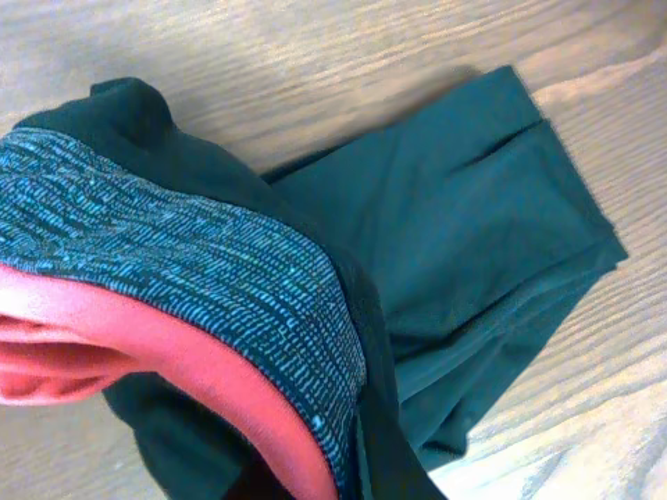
depth of the surface at (425, 432)
=> 232mm
Between the surface at (584, 239) and the surface at (416, 129), how far is it?
=> 109mm
Estimate depth: the surface at (296, 195).
=> 249mm
I'd like the distance from the camera to the surface at (584, 239).
=> 248mm
Which is nearer to us in this shot, the surface at (439, 427) or the surface at (174, 102)?
=> the surface at (439, 427)
Could you check which is nearer to the camera, the surface at (416, 129) or the surface at (311, 465)?
=> the surface at (311, 465)
